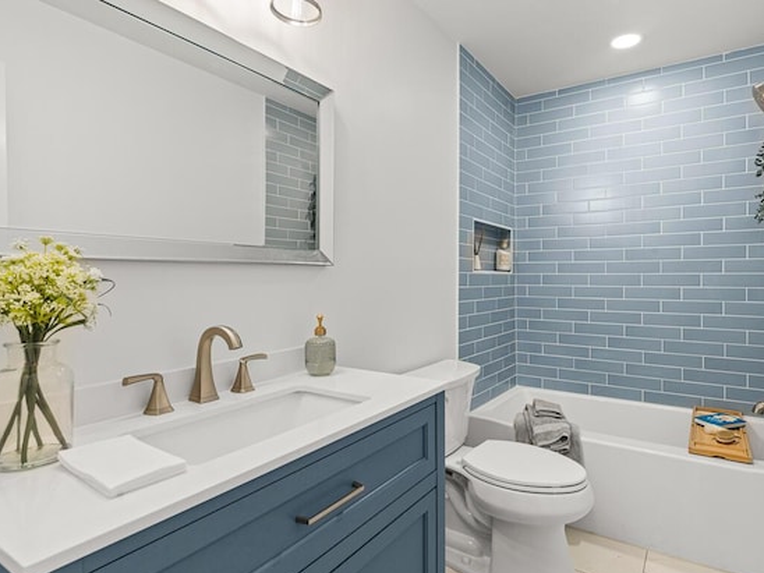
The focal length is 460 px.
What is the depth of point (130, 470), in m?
0.76
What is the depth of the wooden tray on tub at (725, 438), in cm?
218.1
